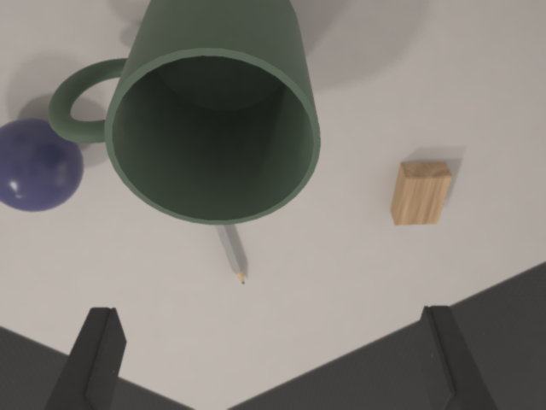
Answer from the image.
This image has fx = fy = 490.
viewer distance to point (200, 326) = 470 mm
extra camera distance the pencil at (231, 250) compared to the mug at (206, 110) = 83 mm
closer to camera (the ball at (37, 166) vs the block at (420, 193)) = the ball
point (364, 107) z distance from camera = 313 mm
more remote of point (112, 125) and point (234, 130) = point (234, 130)
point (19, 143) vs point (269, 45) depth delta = 80 mm
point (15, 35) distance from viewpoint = 272 mm
